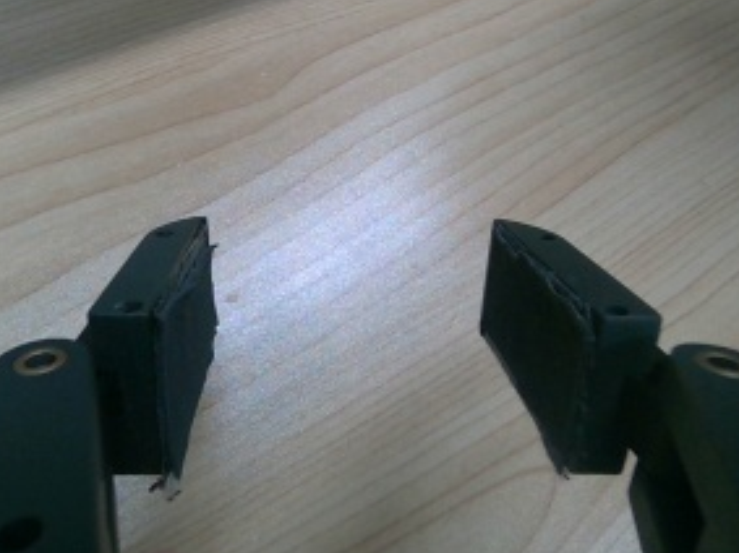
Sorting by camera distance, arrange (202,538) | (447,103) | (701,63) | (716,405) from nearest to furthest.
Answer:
(716,405) → (202,538) → (447,103) → (701,63)

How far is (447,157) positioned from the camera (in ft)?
0.549

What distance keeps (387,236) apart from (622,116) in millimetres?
98

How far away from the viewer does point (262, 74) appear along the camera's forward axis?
162 mm

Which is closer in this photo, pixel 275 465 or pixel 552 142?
pixel 275 465

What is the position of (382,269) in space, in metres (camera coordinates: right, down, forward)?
(0.003, -0.002, 0.147)

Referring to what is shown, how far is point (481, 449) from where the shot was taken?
13.5cm

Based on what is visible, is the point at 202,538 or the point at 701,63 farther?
the point at 701,63

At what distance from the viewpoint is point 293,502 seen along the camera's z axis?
0.119m

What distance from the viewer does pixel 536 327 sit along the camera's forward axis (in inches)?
3.66

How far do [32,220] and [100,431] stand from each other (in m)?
0.090

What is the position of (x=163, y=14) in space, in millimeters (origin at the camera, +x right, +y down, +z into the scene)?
(-61, -78, 162)

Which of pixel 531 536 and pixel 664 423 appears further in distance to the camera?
pixel 531 536

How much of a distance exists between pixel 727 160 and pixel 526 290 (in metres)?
0.143

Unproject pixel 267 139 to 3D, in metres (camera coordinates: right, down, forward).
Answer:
(-0.028, -0.038, 0.154)

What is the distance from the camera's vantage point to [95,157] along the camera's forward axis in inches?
5.44

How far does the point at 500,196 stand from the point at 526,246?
0.237 ft

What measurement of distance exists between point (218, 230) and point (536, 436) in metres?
0.092

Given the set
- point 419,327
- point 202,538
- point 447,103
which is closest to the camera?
point 202,538

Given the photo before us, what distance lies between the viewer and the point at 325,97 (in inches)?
6.48

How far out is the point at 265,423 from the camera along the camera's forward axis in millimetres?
124

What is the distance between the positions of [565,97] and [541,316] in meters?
0.124

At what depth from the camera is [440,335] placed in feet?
0.472
